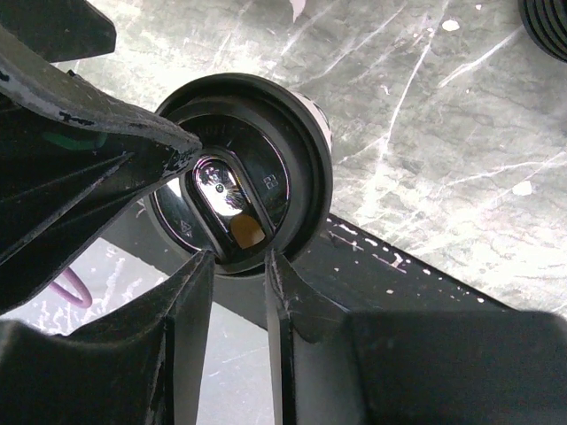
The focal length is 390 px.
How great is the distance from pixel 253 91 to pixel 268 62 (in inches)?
4.65

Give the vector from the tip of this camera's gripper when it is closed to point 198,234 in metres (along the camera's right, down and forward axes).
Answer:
(-0.019, -0.009, 0.013)

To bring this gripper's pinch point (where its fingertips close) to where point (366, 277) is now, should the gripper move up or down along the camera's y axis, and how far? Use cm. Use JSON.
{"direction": "down", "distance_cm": 3.0}

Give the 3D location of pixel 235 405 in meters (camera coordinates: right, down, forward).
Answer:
(-0.047, 0.185, 0.364)

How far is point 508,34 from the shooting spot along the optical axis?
21.7cm

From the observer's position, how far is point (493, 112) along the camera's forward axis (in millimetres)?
232

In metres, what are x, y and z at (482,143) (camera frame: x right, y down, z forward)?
(0.119, -0.041, 0.239)

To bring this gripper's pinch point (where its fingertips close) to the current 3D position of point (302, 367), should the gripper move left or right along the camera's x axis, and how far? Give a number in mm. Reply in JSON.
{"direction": "right", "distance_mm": 20}

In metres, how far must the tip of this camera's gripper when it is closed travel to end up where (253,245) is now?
0.011

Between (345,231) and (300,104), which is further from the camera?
(345,231)

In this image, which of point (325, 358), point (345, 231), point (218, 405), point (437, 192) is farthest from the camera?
point (218, 405)

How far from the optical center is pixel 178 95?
0.153m

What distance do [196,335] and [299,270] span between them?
19.3 centimetres

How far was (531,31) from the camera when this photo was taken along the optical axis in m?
0.194

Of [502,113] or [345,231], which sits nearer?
[502,113]

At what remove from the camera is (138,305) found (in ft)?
0.288

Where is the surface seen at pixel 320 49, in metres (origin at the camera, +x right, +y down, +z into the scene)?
(0.022, -0.101, 0.240)

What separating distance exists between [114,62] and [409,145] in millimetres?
216

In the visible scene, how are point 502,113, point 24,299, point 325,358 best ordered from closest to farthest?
point 325,358 < point 24,299 < point 502,113

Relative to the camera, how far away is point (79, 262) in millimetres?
346

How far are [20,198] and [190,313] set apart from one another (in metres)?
0.050

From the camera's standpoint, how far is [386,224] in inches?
10.64

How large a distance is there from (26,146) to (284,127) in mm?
85

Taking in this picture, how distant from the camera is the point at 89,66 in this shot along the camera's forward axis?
279mm

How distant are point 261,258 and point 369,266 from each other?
0.147 meters

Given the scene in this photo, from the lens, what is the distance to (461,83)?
9.07 inches

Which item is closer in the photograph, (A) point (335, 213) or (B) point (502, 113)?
(B) point (502, 113)
